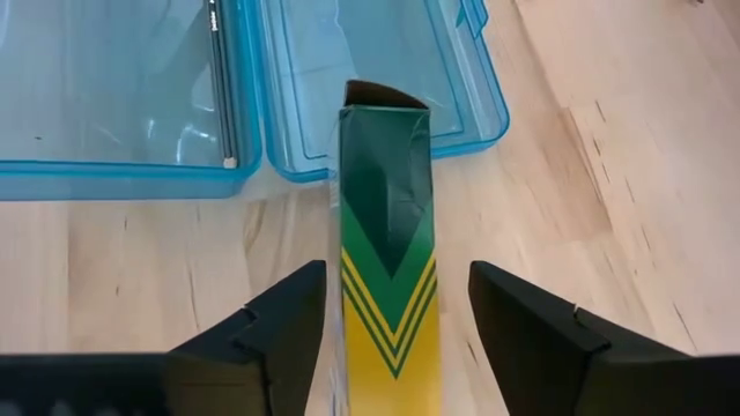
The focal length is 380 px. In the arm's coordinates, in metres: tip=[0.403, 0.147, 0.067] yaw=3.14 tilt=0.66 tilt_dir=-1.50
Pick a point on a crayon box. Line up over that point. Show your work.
Crayon box: pixel (389, 249)
Spot straight below the gripper: (402, 273)
Gap right in the image ≈ -0.004 m
Gap up in the image ≈ 0.003 m
Image right, in the arm's axes = (cos(yaw), sin(yaw)) = (cos(3.14), sin(3.14)) = (-1.000, 0.002)
Image up, in the arm's axes = (-sin(yaw), cos(yaw)) = (-0.002, -1.000)
Move = gap right × image right + gap up × image up = -0.004 × (-1.000, 0.002) + 0.003 × (-0.002, -1.000) = (0.004, -0.003) m
New position = tip + move = (0.403, 0.147) + (0.004, -0.003) = (0.407, 0.144) m
Distance to move = √(0.004² + (-0.003)²) = 0.005 m
Lined up already (within 0.02 m)? 0.005 < 0.02, so yes
